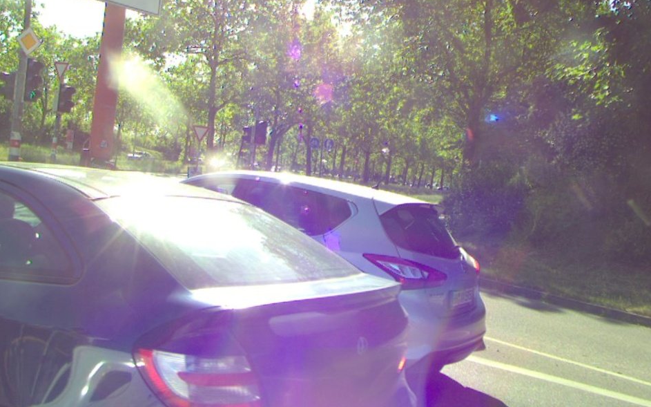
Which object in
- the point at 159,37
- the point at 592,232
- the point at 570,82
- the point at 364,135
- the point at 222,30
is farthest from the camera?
the point at 222,30

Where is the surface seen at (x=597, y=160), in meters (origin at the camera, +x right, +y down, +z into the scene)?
(6.74, -1.04, 17.14)

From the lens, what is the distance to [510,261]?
14809 millimetres

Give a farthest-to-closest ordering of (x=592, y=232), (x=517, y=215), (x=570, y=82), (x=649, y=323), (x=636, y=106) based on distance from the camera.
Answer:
(x=517, y=215) > (x=592, y=232) > (x=570, y=82) > (x=636, y=106) > (x=649, y=323)

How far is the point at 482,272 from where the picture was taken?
503cm

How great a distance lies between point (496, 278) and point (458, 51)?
27.9m

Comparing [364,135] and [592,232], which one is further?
[364,135]

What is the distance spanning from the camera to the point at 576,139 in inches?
749

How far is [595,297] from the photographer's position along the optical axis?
1161 cm

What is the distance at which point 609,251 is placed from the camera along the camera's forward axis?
13.9 metres

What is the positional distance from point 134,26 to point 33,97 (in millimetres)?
23827

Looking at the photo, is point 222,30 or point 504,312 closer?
point 504,312

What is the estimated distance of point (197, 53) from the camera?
3773cm

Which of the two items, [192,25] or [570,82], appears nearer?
[570,82]

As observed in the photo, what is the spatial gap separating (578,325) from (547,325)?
0.65 m

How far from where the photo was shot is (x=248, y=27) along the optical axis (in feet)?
112

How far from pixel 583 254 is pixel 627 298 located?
9.83ft

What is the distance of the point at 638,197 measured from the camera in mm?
15680

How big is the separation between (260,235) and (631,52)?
1098 cm

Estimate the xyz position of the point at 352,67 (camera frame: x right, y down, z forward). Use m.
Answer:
(1.14, -5.70, 29.49)

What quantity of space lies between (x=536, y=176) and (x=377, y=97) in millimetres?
14313

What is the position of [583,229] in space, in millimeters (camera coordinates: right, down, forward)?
(5721, 533, 15440)

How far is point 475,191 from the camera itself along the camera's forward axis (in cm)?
1816
